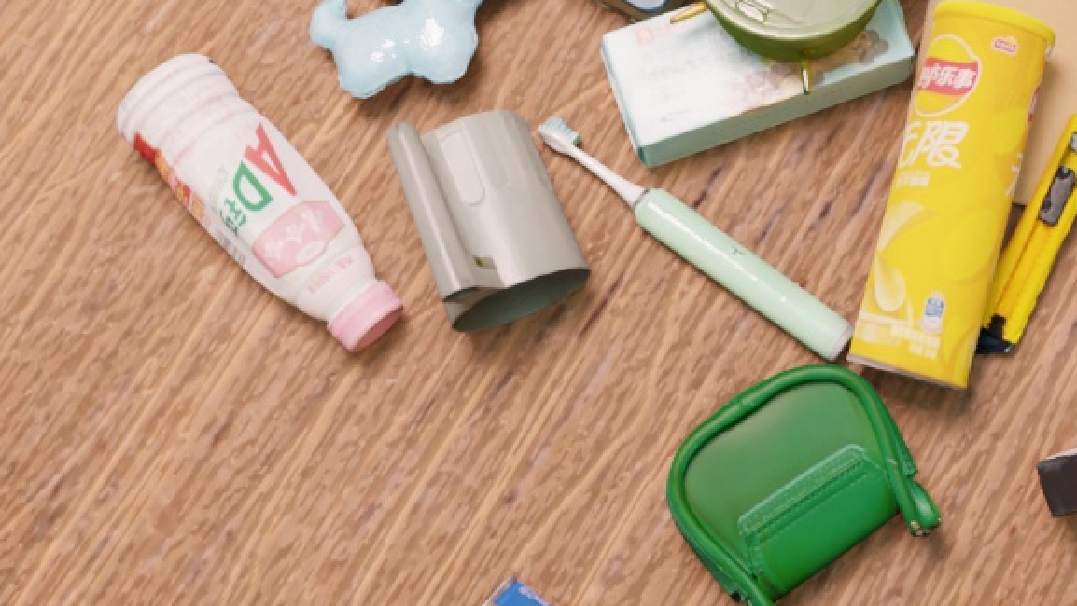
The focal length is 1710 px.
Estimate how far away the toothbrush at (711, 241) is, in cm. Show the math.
Opposite edges: (537, 127), (846, 347)
True span across the view ≈ 22.1 cm
Span in pixels = sqrt((846 - 537)^2 + (347 - 127)^2) = 379 px
Distance from the camera = focal length * true span / span in pixels = 1710 * 22.1 / 379 = 99.7 cm
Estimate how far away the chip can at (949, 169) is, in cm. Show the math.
Opposite edges: (993, 4), (904, 376)
True span across the view ≈ 21.7 cm
Span in pixels = sqrt((993 - 904)^2 + (376 - 4)^2) = 382 px
Distance from the camera = focal length * true span / span in pixels = 1710 * 21.7 / 382 = 97.1 cm
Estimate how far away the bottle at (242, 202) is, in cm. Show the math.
Opposite edges: (143, 74), (383, 334)
True span across the view ≈ 20.4 cm
Span in pixels = sqrt((383 - 143)^2 + (334 - 74)^2) = 354 px
Distance from the camera = focal length * true span / span in pixels = 1710 * 20.4 / 354 = 98.5 cm
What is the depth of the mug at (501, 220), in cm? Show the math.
Opposite edges: (457, 119), (528, 316)
True span across the view ≈ 11.7 cm
Span in pixels = sqrt((528 - 457)^2 + (316 - 119)^2) = 209 px
Distance from the camera = focal length * true span / span in pixels = 1710 * 11.7 / 209 = 95.7 cm
